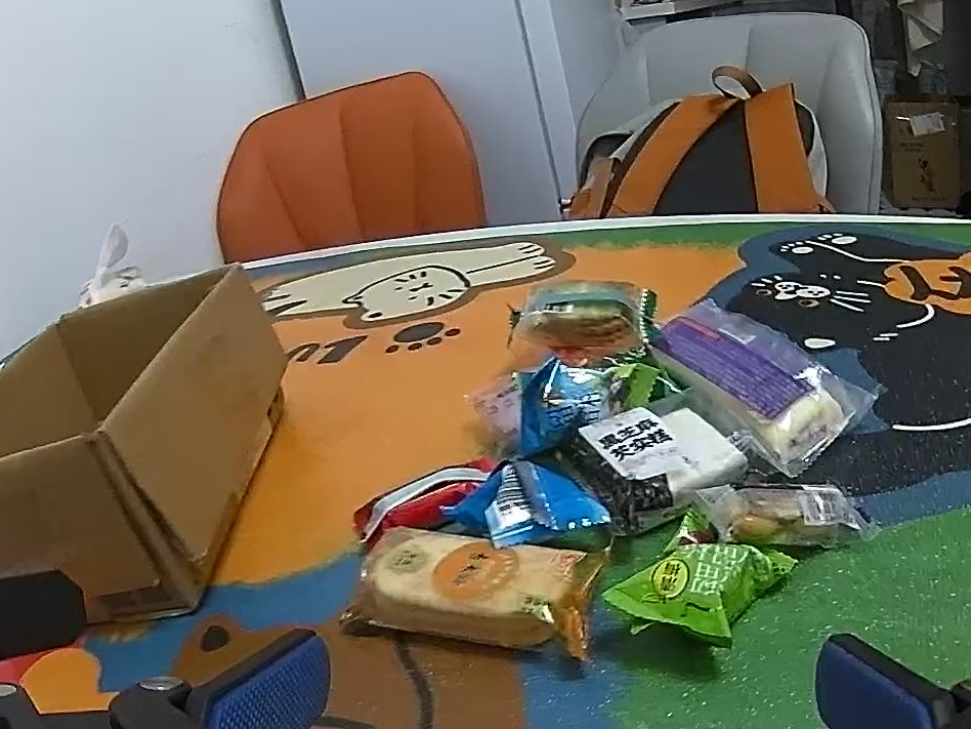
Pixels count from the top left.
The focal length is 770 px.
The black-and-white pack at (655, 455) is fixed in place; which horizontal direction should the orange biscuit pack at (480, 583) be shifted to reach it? Right.
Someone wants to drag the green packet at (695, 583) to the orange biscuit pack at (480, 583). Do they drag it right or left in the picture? Left.
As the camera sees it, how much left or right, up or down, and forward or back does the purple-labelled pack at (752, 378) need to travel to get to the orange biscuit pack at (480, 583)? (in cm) 11.5 cm left; 7.9 cm down; 7.8 cm back.
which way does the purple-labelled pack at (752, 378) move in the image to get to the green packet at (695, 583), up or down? Down.
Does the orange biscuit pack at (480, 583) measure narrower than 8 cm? Yes.
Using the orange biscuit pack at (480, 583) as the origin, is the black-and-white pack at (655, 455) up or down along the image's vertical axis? Up.
